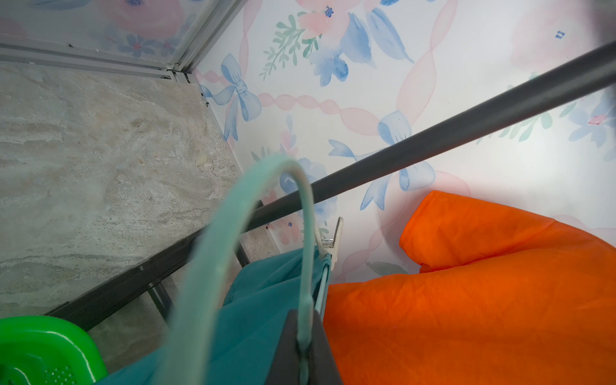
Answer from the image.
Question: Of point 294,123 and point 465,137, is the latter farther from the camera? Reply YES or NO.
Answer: NO

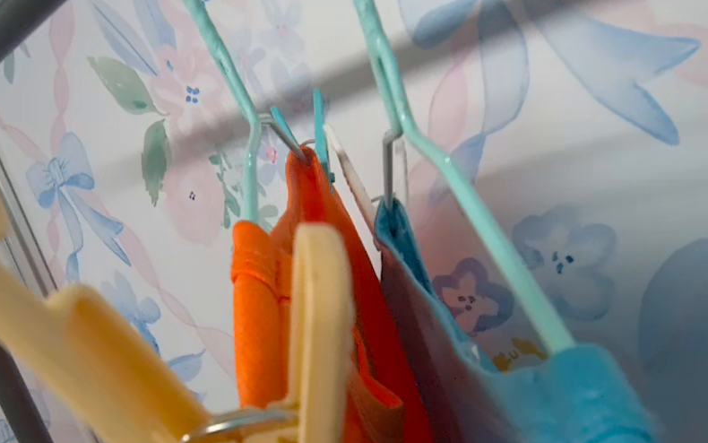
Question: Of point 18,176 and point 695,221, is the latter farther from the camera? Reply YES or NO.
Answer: NO

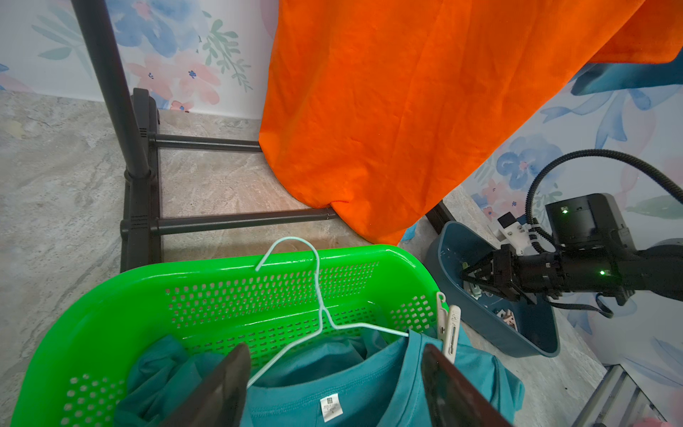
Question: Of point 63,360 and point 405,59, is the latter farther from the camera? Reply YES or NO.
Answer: YES

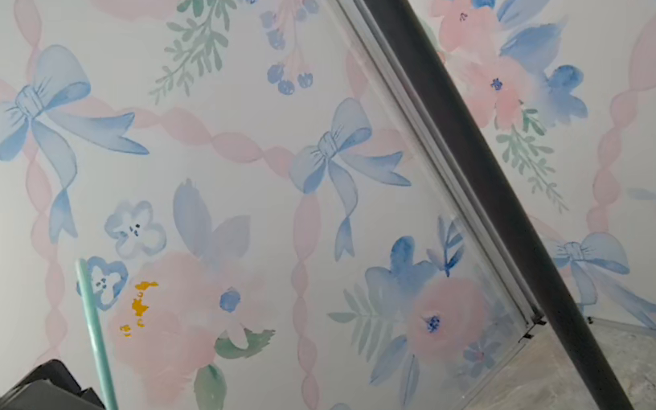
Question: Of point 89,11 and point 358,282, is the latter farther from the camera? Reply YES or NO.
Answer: YES

